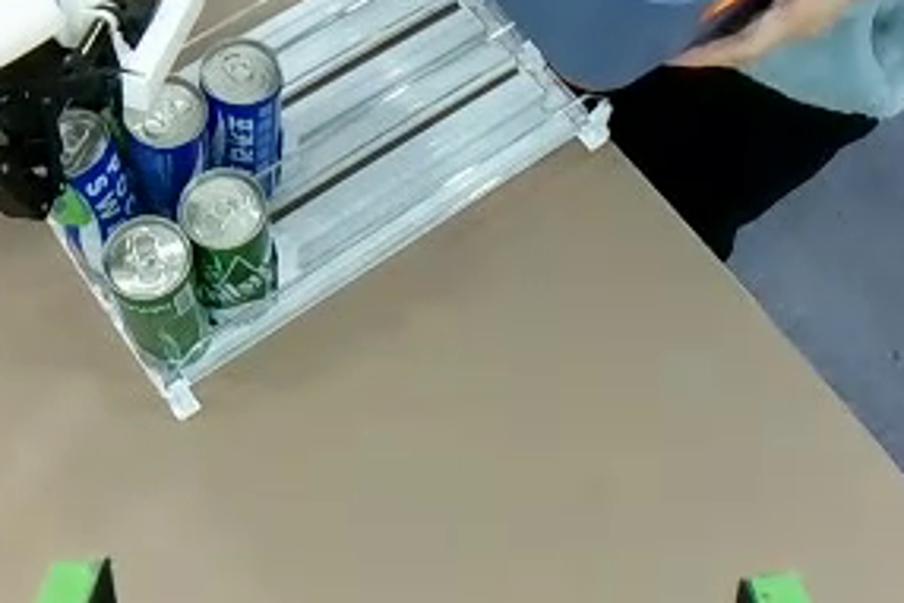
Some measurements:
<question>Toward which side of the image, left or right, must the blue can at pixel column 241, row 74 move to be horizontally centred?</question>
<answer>right</answer>
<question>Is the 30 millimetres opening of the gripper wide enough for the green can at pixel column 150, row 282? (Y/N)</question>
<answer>N</answer>
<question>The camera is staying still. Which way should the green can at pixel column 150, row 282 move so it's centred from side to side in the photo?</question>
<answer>right</answer>
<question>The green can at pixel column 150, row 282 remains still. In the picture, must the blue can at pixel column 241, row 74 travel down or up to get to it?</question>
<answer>down</answer>
